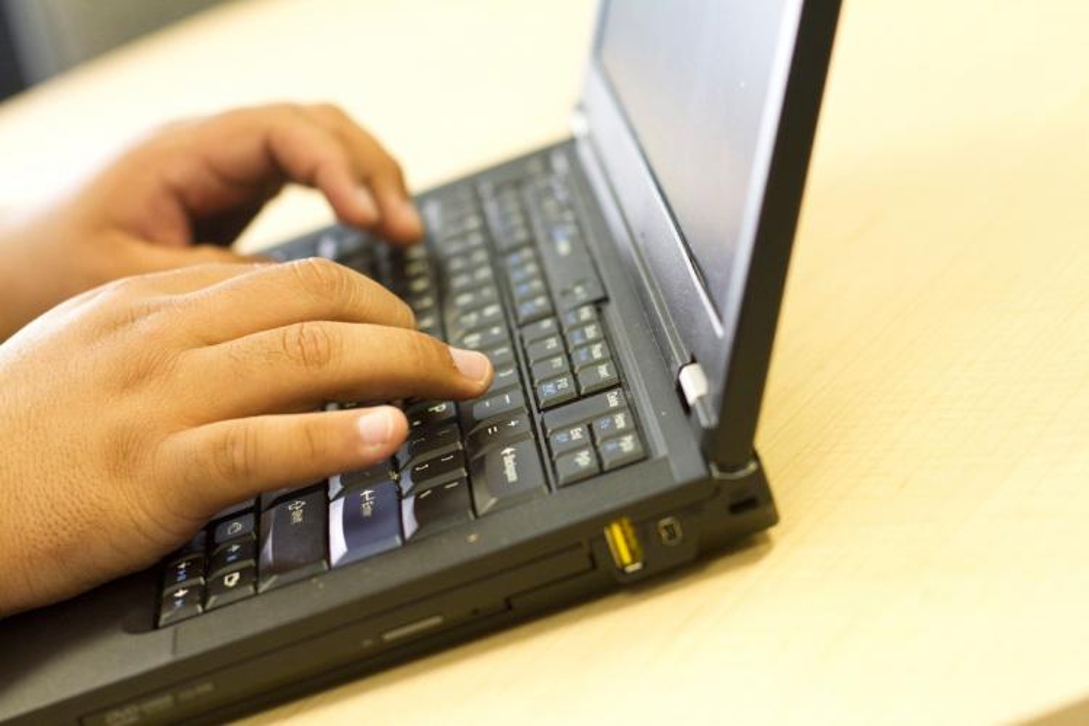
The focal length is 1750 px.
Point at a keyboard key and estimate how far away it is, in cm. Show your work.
Position in the image: (294, 539)
Endpoints: (269, 588), (317, 490)
Apparent size = √((317 − 269)² + (588 − 490)²) = 109 px
Real size ≈ 2.8 cm
Depth = focal length × real size ÷ apparent size = 1750 × 2.8 ÷ 109 = 45.0 cm
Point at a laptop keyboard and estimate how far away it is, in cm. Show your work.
Position in the image: (450, 447)
Endpoints: (176, 622), (585, 247)
Apparent size = √((585 − 176)² + (622 − 247)²) = 555 px
Real size ≈ 14.8 cm
Depth = focal length × real size ÷ apparent size = 1750 × 14.8 ÷ 555 = 46.7 cm
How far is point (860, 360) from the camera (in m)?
0.491
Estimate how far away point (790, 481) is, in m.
0.456
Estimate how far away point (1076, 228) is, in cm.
51.3
